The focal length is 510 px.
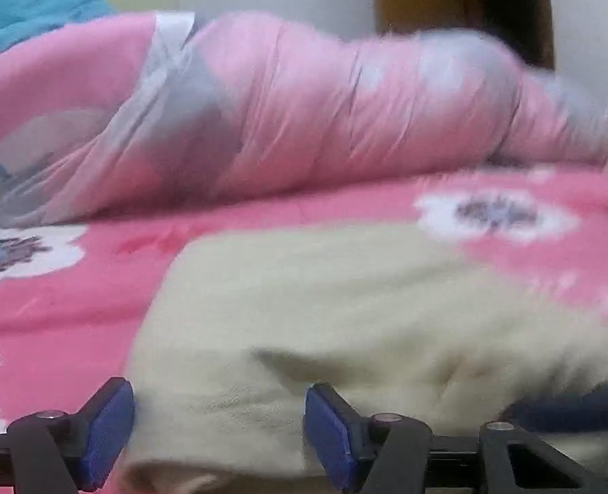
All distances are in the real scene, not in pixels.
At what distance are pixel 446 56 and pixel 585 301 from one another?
24.61 inches

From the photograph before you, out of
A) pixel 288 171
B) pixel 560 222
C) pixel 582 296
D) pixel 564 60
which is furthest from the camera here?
pixel 564 60

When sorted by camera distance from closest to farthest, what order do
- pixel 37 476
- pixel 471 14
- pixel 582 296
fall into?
pixel 37 476, pixel 582 296, pixel 471 14

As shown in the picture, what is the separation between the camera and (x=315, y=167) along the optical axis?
27.75 inches

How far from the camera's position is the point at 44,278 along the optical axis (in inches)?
16.53

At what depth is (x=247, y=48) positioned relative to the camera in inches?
26.22

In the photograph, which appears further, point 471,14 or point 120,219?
point 471,14

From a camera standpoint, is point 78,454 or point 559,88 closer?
point 78,454

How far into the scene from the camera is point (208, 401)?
14.1 cm

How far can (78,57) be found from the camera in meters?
0.565

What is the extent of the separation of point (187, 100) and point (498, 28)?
2195 millimetres

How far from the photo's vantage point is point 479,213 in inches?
24.21

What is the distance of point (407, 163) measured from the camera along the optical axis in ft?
2.547

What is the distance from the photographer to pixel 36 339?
0.292 m

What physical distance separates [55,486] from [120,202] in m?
0.591

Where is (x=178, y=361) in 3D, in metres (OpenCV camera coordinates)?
(-0.039, 0.036, 0.155)

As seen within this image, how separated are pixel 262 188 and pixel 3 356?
0.463 m

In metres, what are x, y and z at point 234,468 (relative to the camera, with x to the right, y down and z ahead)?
(-0.017, 0.059, 0.127)

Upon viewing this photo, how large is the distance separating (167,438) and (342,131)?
618 mm

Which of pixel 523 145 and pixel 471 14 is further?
pixel 471 14

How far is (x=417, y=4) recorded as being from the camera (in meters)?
2.246

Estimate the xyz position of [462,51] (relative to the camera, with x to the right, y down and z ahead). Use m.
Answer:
(0.301, -0.358, 0.875)

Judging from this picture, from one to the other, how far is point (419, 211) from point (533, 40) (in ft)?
6.195
